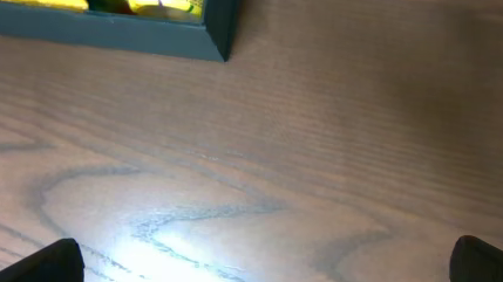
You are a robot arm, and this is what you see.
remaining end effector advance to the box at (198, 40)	0.18 metres
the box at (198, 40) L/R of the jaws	Left
